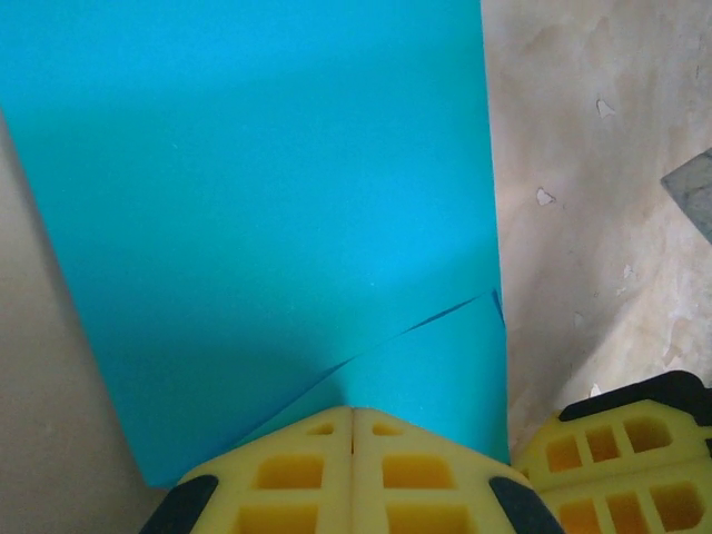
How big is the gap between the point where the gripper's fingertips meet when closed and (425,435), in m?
0.021

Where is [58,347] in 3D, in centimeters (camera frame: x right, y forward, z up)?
(-4.1, 6.1, -1.1)

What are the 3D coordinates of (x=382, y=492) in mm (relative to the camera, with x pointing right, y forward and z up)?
(5, 61, -31)

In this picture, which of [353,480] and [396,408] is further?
[396,408]

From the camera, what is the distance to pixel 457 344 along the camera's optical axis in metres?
0.117

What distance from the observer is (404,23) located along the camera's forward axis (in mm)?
94

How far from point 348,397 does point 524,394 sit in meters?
0.078

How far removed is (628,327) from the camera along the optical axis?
19.9cm

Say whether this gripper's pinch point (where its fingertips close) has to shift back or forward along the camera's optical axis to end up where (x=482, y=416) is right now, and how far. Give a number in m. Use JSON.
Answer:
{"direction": "forward", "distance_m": 0.035}

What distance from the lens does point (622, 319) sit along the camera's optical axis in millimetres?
193

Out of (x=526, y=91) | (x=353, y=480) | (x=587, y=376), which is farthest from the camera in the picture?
(x=587, y=376)

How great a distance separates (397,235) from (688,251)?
0.233m

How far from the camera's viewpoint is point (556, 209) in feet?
0.477

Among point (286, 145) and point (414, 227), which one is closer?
point (286, 145)

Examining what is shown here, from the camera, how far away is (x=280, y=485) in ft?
0.239

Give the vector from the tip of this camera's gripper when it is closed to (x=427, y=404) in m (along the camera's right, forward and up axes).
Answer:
(0.019, 0.018, 0.000)

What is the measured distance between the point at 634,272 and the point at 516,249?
10.2cm

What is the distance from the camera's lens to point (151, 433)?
0.227 feet

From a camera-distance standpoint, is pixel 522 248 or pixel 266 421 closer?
pixel 266 421

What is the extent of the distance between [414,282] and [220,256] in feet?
0.158

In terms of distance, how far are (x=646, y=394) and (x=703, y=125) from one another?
19.6cm

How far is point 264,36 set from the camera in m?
0.074

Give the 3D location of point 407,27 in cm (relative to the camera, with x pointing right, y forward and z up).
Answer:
(1.3, 9.5, 5.3)

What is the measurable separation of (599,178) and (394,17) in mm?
112

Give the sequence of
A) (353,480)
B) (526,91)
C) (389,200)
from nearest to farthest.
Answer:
(353,480) < (389,200) < (526,91)

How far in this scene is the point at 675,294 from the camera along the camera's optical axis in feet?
0.786

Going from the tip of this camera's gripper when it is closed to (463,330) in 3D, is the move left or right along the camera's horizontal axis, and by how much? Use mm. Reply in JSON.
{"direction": "right", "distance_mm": 30}
